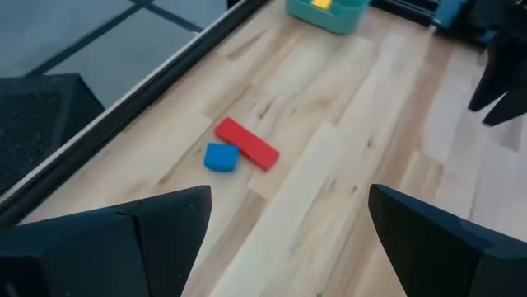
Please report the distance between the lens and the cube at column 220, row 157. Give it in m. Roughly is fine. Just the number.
0.33
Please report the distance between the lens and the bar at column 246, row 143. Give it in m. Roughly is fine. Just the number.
0.35
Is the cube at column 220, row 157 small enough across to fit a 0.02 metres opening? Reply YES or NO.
NO
